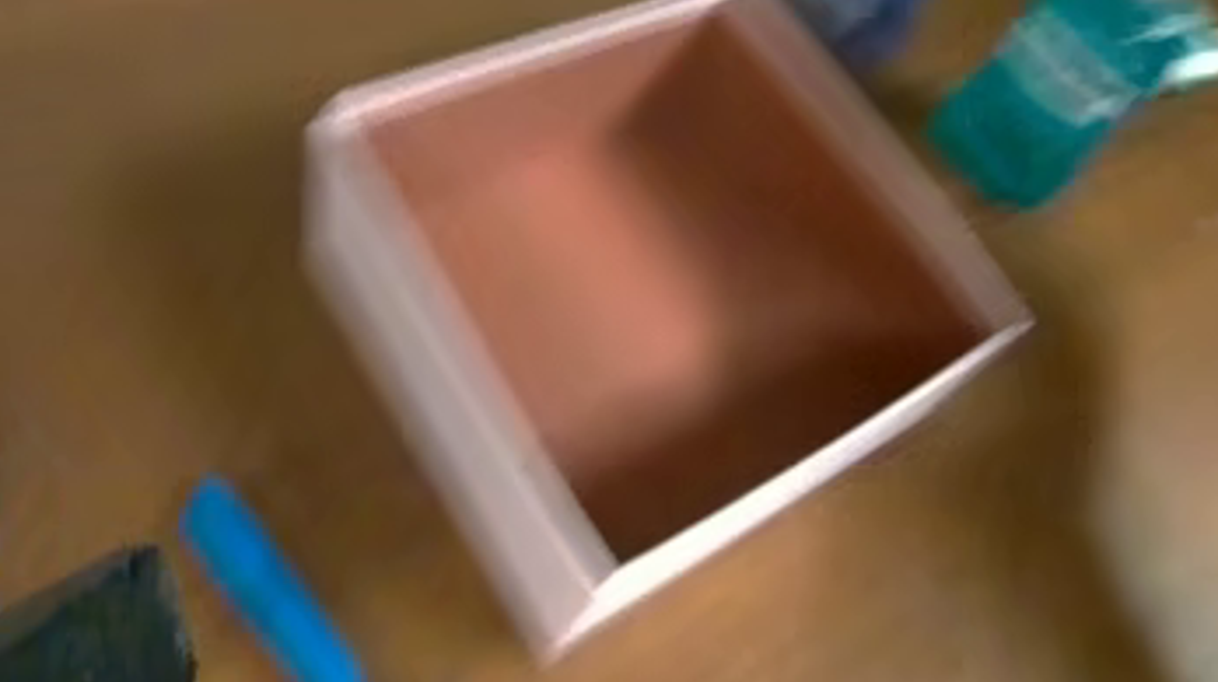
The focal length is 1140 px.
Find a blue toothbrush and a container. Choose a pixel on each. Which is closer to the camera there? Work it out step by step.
Blue toothbrush: at (236, 550), depth ≈ 38.0 cm
Container: at (663, 285), depth ≈ 50.3 cm
Comparison: 38.0 < 50.3
Closer to the camera: blue toothbrush
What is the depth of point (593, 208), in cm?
51.5
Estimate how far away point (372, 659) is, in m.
0.384
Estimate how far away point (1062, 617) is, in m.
0.473
